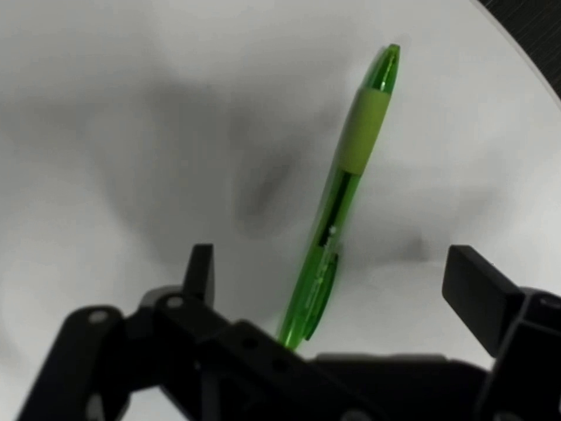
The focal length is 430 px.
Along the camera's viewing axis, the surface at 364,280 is 18.3 cm out.
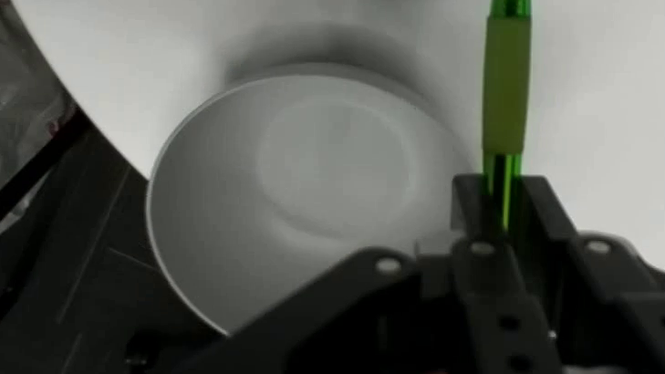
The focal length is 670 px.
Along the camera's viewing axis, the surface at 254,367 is 9.7 cm out.
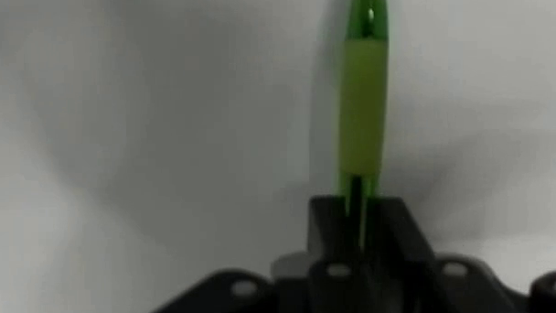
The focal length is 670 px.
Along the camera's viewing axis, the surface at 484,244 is 18.5 cm out.
